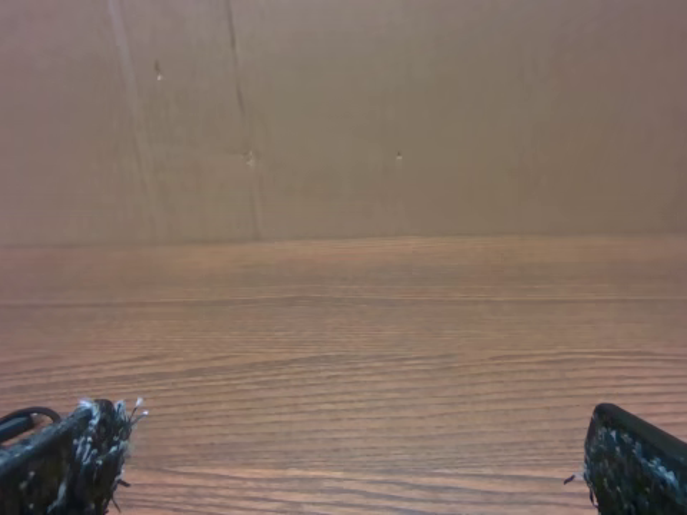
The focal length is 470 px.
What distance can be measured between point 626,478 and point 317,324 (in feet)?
1.271

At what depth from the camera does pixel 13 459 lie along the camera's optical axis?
0.069 meters

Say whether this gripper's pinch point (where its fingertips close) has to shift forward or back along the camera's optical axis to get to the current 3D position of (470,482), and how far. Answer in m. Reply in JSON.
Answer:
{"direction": "forward", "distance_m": 0.192}

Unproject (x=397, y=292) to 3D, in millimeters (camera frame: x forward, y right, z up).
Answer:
(503, 59, -38)

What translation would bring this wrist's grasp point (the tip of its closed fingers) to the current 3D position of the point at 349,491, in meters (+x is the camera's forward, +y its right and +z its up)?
(0.194, 0.001, -0.111)

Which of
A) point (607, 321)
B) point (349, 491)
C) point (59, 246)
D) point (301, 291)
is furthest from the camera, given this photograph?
point (59, 246)

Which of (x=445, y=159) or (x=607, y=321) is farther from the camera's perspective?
(x=445, y=159)

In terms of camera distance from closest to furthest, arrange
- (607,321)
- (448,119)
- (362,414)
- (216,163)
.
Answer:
(362,414) → (607,321) → (448,119) → (216,163)

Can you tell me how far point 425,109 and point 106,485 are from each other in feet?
1.798

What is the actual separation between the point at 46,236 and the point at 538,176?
69.6 cm

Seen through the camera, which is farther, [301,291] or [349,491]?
[301,291]

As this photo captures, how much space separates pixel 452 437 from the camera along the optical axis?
0.321 metres

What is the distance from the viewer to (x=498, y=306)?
0.466 meters

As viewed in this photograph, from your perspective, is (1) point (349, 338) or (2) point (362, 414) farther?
(1) point (349, 338)

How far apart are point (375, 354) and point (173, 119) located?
1.330 ft

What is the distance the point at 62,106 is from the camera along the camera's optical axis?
1.985 feet

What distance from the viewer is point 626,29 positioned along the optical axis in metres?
0.504

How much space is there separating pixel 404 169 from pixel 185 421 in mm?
395

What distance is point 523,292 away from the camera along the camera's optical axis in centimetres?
48.6

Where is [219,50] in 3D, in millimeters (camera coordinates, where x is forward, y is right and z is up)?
(559, -148, 248)

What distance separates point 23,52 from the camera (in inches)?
22.85

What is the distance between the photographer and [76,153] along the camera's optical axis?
631 millimetres

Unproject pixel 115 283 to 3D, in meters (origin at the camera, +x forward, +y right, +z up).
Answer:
(0.564, -0.272, -0.032)

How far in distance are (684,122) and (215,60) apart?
0.575m

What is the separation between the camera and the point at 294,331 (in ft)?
1.479

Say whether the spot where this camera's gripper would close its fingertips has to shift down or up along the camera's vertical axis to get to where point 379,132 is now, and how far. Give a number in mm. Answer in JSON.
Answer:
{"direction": "up", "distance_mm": 192}

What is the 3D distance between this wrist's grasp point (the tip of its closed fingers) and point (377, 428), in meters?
0.255
